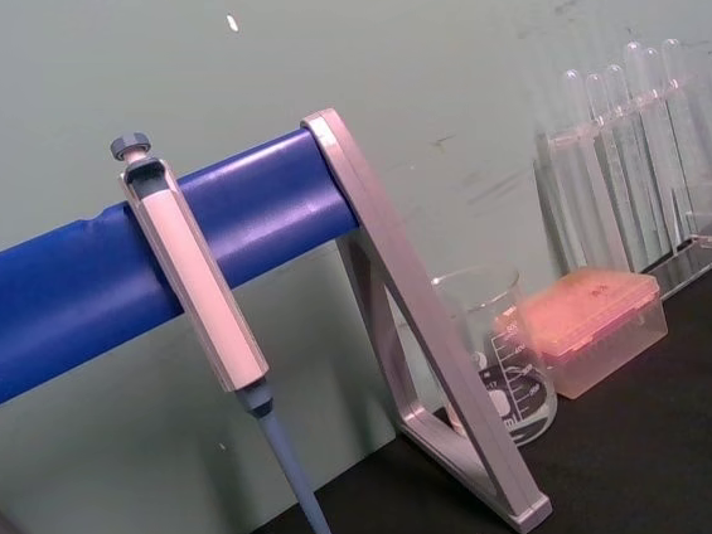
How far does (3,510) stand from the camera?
14.16 inches

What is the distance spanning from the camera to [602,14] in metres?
0.55

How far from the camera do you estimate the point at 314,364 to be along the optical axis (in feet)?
1.52

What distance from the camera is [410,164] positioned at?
48.6 centimetres

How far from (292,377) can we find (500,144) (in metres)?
0.32

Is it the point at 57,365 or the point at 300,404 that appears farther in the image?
the point at 300,404

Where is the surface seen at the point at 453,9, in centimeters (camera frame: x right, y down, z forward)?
(9.7, -25.7, 48.3)

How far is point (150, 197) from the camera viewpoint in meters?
0.24

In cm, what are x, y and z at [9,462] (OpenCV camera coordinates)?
(-24.9, 14.1, 36.3)

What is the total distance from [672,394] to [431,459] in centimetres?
21.1

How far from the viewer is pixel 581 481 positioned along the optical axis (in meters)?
0.37

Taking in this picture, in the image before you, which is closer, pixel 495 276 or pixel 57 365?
pixel 57 365

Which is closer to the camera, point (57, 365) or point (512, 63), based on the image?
point (57, 365)

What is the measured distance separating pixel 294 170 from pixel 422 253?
0.25 metres

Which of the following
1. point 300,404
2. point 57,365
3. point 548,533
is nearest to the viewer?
point 57,365

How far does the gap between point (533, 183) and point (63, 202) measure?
45.4 centimetres

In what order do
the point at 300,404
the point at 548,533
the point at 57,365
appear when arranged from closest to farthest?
the point at 57,365
the point at 548,533
the point at 300,404

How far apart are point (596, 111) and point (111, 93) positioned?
1.617 feet

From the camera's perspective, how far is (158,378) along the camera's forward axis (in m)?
0.40

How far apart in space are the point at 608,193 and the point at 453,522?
1.307 ft

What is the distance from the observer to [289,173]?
0.27 meters

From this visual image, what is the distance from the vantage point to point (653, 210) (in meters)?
0.58

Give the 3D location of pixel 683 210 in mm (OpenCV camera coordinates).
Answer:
(401, -69, 592)
